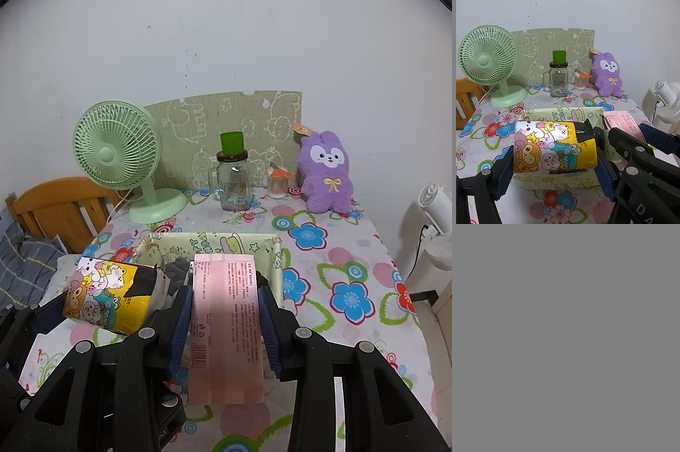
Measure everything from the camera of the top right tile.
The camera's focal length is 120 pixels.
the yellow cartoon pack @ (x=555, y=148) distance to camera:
0.099 m
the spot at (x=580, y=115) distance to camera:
0.293 m
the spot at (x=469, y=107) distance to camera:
0.572 m
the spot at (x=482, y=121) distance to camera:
0.372 m
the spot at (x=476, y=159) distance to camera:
0.250 m
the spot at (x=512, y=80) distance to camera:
0.575 m
